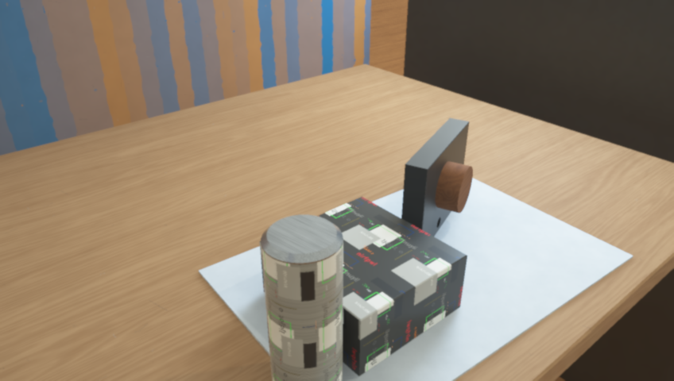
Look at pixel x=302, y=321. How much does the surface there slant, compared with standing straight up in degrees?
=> about 0°
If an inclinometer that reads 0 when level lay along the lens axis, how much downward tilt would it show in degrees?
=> about 29°
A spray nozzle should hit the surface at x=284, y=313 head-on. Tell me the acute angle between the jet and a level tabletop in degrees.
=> about 0°
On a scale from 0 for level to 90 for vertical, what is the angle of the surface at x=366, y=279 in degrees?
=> about 0°
